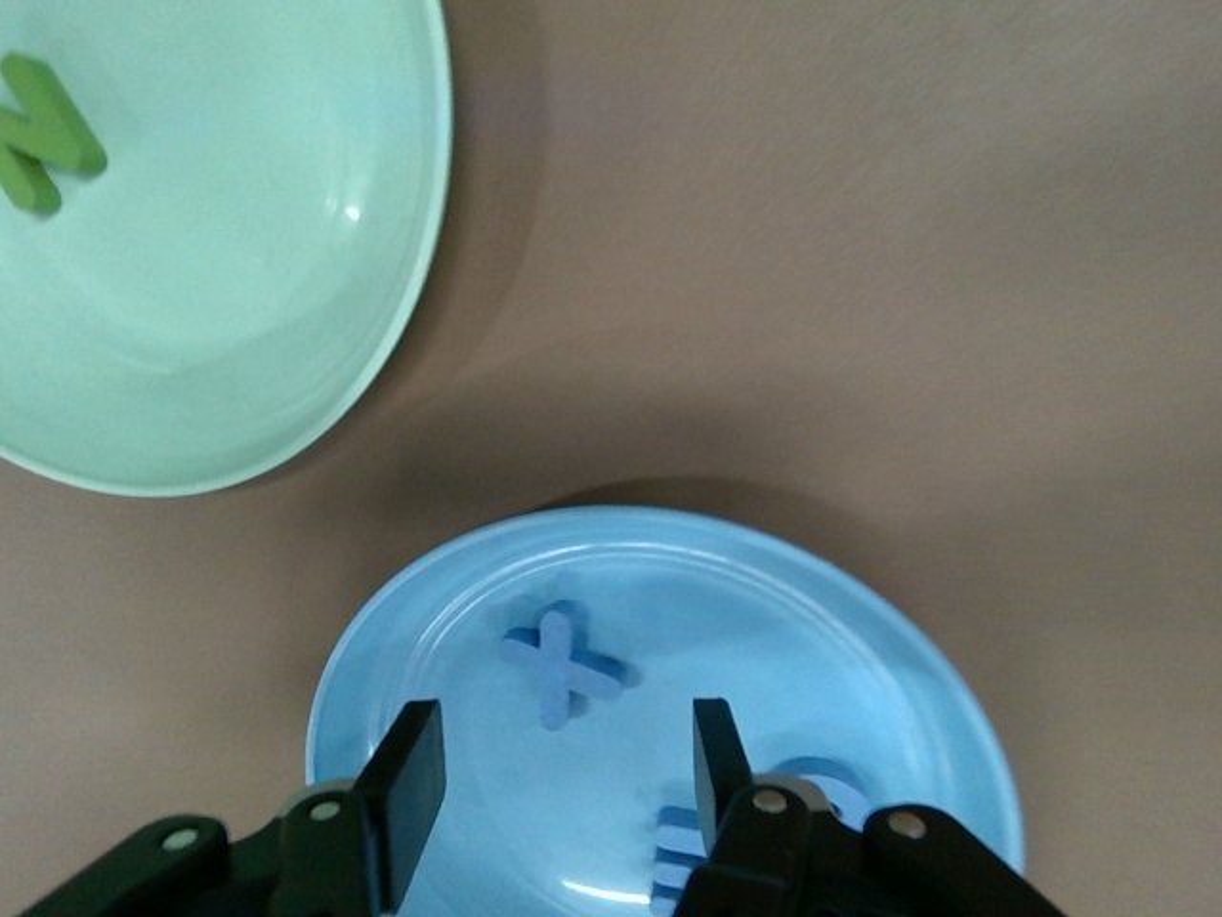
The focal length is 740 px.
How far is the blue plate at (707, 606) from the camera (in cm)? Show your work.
Physical size: about 17.4 cm
Edge pixels: (308, 749), (952, 667)
Size in pixels = sqrt((952 - 308)^2 + (749 - 667)^2) = 649 px
Distance from the camera = focal length * physical size / size in pixels = 740 * 17.4 / 649 = 19.8 cm
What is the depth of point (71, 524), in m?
0.24
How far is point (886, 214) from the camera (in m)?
0.17
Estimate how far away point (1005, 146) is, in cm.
16.2
